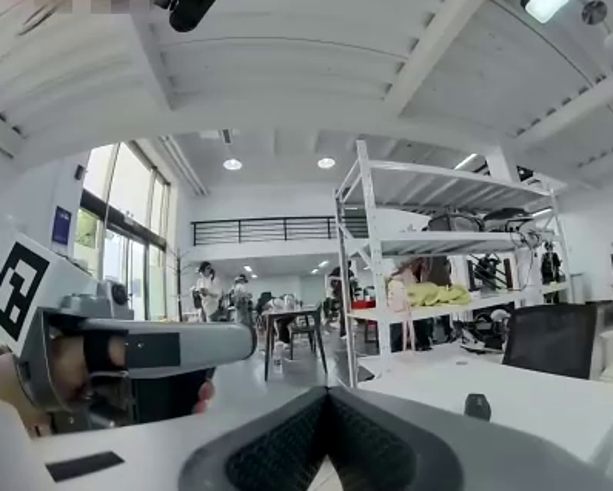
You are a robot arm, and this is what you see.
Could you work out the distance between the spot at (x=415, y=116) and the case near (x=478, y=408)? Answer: 8.0 ft.
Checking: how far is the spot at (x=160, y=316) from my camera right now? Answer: 16.8 ft.
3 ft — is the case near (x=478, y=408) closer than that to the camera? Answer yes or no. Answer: Yes.
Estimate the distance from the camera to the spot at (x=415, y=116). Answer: 6.7 ft.
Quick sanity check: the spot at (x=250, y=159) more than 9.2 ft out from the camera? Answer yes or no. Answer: Yes.
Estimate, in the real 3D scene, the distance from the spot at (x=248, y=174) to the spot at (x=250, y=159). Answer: 2.6 ft.
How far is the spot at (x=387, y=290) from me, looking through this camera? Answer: 3.9 ft.
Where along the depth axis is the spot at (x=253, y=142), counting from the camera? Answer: 19.0 ft.
